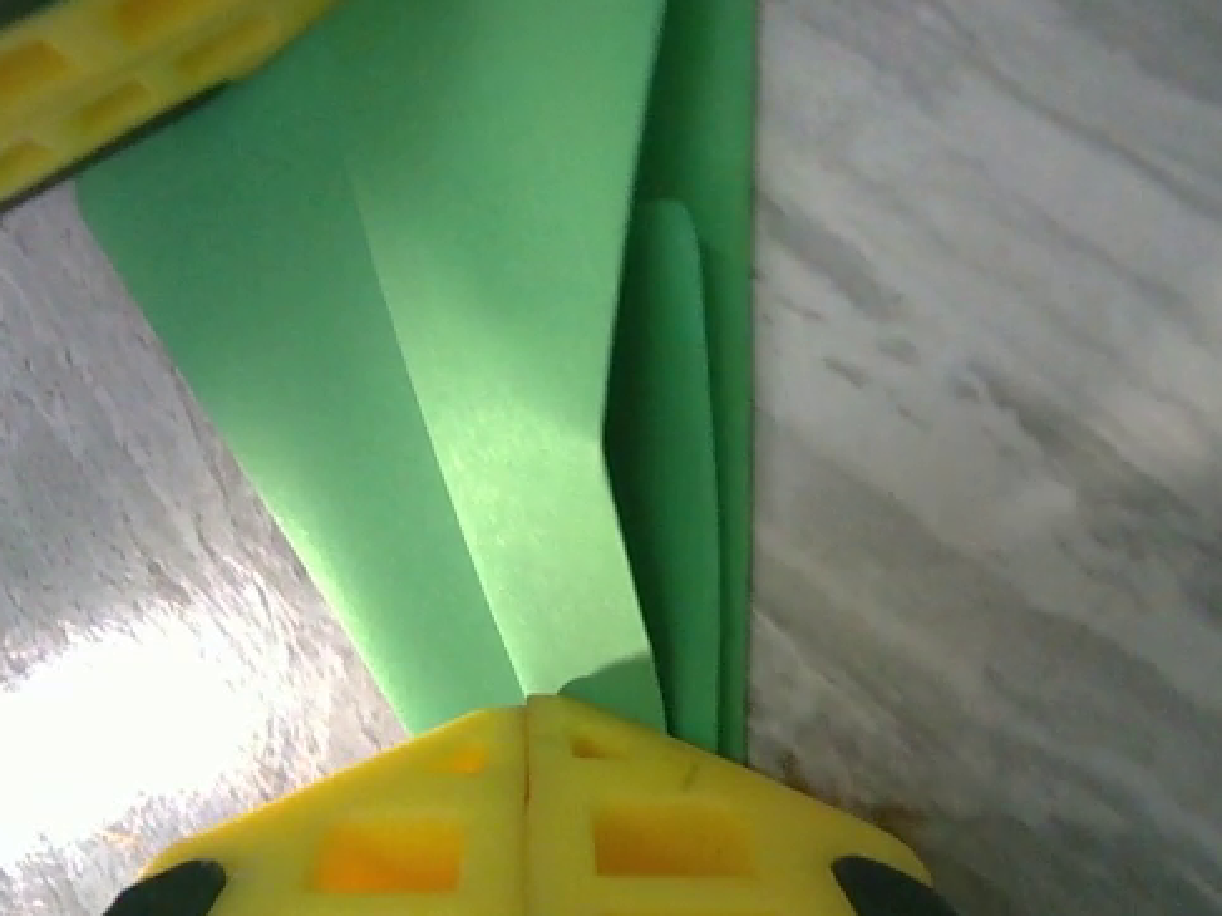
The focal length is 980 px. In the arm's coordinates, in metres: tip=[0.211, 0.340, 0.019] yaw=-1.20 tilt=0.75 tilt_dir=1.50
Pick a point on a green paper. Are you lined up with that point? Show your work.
Green paper: at (372, 244)
Where the gripper would land, going straight down: (553, 738)
Gap right in the picture: about -0.018 m
Gap up in the picture: about 0.049 m
Picture right, in the arm's axes = (cos(yaw), sin(yaw)) = (cos(-1.20), sin(-1.20)) = (0.362, -0.932)
Picture up, in the arm's axes = (-sin(yaw), cos(yaw)) = (0.932, 0.362)
Move = gap right * picture right + gap up * picture up = -0.018 * (0.362, -0.932) + 0.049 * (0.932, 0.362) = (0.039, 0.035) m
Goal = tip + move = (0.211, 0.340) + (0.039, 0.035) = (0.250, 0.375) m
Distance to move = sqrt(0.039^2 + 0.035^2) = 0.052 m
Lined up (within 0.02 m)? 0.052 >= 0.02, so no
